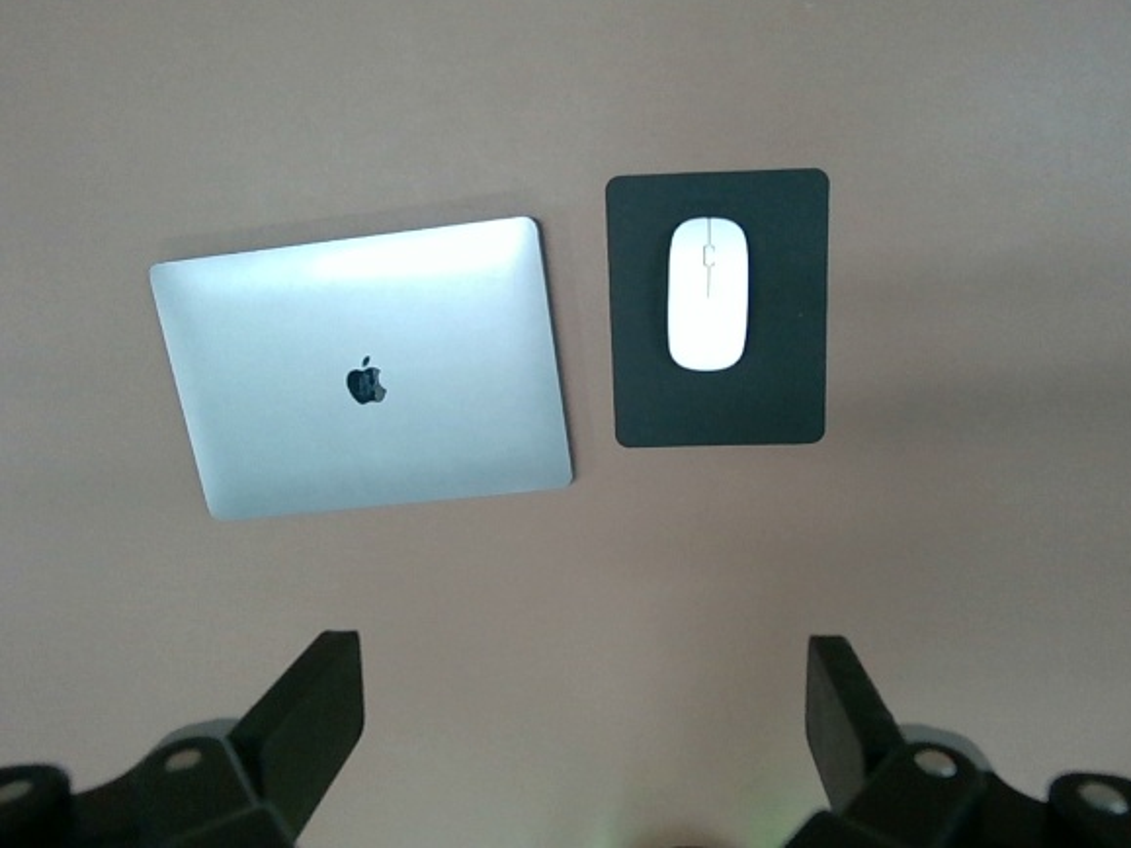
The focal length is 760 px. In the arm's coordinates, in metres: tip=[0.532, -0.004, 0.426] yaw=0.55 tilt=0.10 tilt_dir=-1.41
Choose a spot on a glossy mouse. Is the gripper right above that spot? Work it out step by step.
Glossy mouse: pixel (704, 294)
Going straight down, the gripper lands at: (639, 367)
Error right in the picture ≈ 0.049 m
Error up in the picture ≈ 0.057 m
Picture right, in the arm's axes = (cos(yaw), sin(yaw)) = (cos(0.55), sin(0.55)) = (0.853, 0.523)
Picture up, in the arm's axes = (-sin(yaw), cos(yaw)) = (-0.523, 0.853)
Move = error right × picture right + error up × picture up = 0.049 × (0.853, 0.523) + 0.057 × (-0.523, 0.853) = (0.012, 0.074) m
Target = tip + move = (0.532, -0.004) + (0.012, 0.074) = (0.544, 0.070) m
Distance to move = √(0.012² + 0.074²) = 0.075 m
Lined up (within 0.02 m)? 0.075 ≥ 0.02, so no
